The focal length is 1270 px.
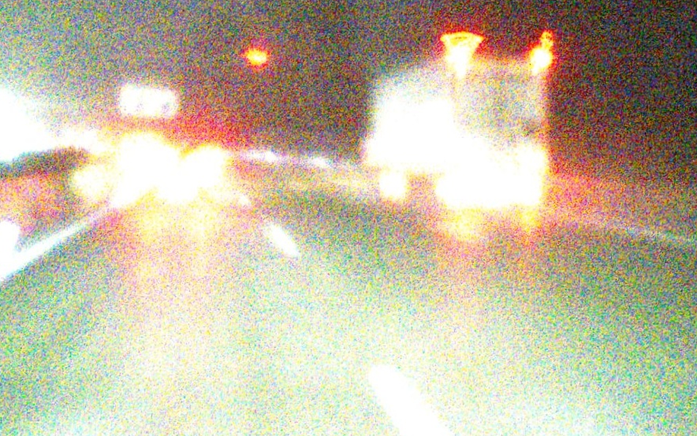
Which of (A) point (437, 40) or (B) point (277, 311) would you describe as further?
(A) point (437, 40)

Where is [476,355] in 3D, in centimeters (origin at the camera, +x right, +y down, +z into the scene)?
(100, 101, 1002)

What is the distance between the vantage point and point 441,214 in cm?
3230

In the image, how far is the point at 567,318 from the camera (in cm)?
1211

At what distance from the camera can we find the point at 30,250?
64.4 ft

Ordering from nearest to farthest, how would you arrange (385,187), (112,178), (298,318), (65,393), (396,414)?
(396,414) → (65,393) → (298,318) → (112,178) → (385,187)

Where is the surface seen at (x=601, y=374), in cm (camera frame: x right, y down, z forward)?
(179, 105, 914)

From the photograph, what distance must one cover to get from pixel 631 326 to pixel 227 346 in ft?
11.7

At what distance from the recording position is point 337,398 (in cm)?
801

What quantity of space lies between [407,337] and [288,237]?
12196 mm

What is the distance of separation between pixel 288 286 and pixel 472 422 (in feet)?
23.9

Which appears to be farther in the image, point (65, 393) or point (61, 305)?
point (61, 305)

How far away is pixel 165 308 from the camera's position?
12.1 meters

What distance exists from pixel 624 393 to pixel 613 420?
0.94 metres

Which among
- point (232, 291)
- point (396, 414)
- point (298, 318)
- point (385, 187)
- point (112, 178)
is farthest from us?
point (385, 187)

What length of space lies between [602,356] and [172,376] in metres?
3.26

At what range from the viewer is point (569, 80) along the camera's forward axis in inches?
1276

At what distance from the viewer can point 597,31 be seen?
3216 centimetres

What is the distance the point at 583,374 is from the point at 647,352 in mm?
1415

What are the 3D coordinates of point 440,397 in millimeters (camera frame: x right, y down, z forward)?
(581, 1081, 8151)

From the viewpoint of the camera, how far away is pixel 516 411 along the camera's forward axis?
765 cm

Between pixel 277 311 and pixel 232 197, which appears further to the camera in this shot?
pixel 232 197

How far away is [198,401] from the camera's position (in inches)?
312
